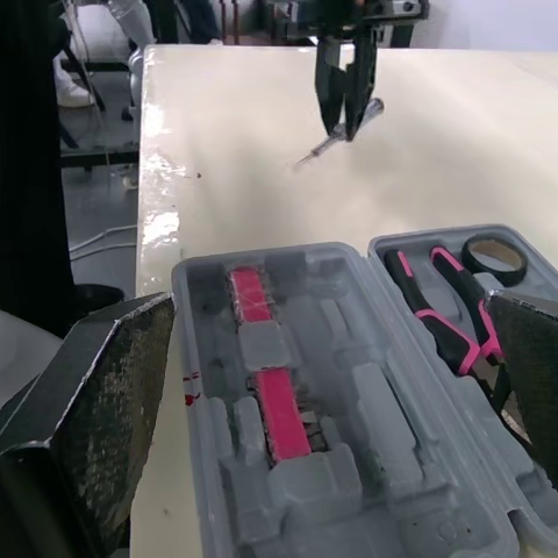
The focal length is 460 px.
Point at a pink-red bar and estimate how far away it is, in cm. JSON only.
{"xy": [285, 430], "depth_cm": 20.5}
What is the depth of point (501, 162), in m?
0.44
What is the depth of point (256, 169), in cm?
40.3
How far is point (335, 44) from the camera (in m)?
0.31
